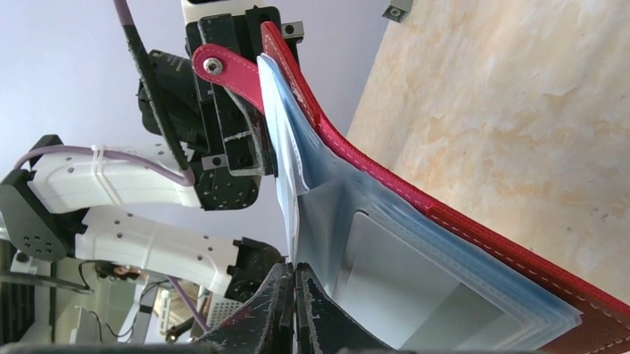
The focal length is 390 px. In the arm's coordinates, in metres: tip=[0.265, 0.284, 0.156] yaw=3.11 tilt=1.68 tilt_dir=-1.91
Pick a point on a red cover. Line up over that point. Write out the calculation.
Red cover: at (614, 330)
Going straight down, the gripper lands at: (350, 285)
Error right in the image ≈ 0.045 m
Error up in the image ≈ -0.048 m
Image right, in the arm's axes = (cos(yaw), sin(yaw)) = (cos(3.11), sin(3.11)) = (-1.000, 0.032)
Image up, in the arm's axes = (-sin(yaw), cos(yaw)) = (-0.032, -1.000)
Move = error right × image right + error up × image up = 0.045 × (-1.000, 0.032) + (-0.048) × (-0.032, -1.000) = (-0.043, 0.049) m
Goal = tip + move = (0.265, 0.284) + (-0.043, 0.049) = (0.222, 0.333) m
Distance to move = √((-0.043)² + 0.049²) = 0.065 m
Lined up to begin with (within 0.02 m)? 0.065 ≥ 0.02, so no
